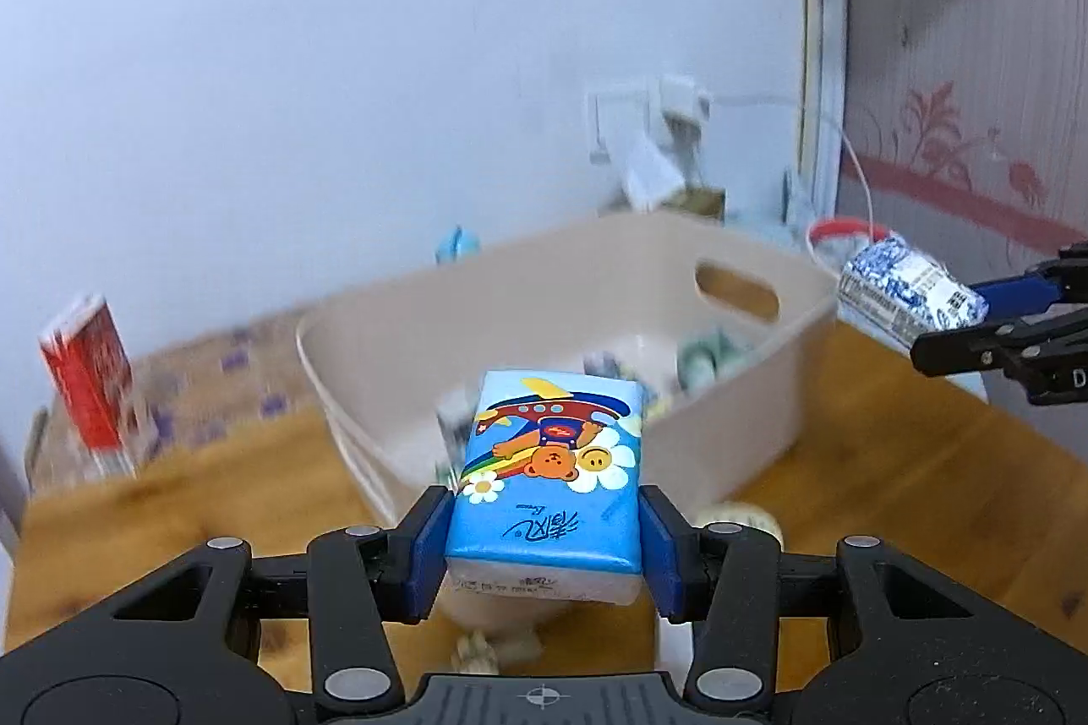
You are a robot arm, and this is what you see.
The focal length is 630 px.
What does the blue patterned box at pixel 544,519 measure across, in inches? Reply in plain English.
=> 1.6 in or so.
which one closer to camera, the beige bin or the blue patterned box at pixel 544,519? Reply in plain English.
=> It looks like the blue patterned box is nearer.
